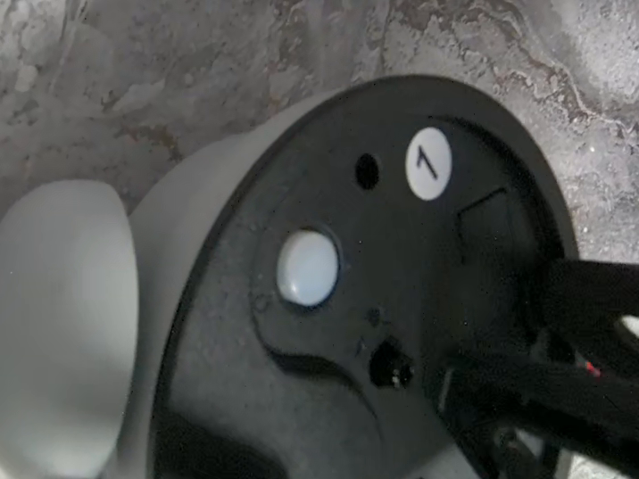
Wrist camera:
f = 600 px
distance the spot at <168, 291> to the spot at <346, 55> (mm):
101
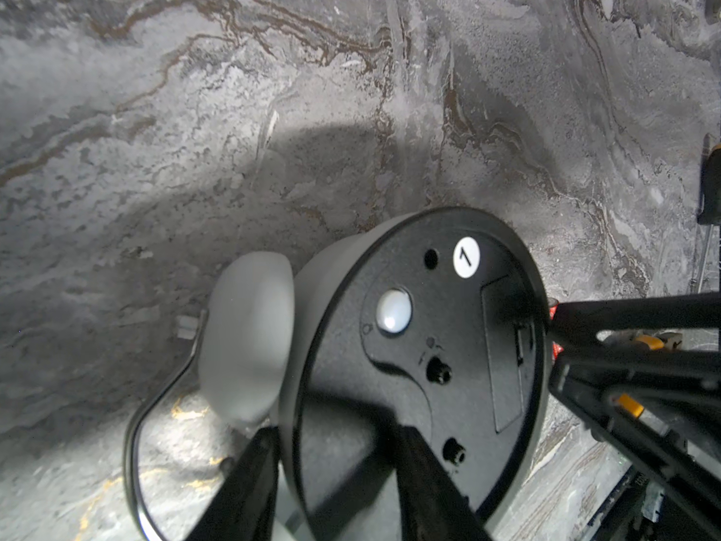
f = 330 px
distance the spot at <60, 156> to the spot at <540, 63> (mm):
259
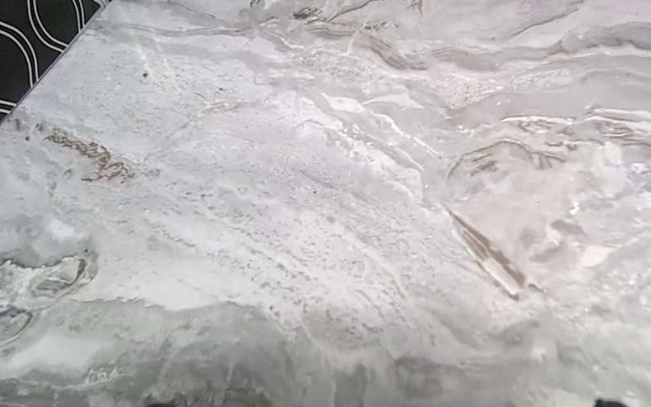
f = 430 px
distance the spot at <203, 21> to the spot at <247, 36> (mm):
47
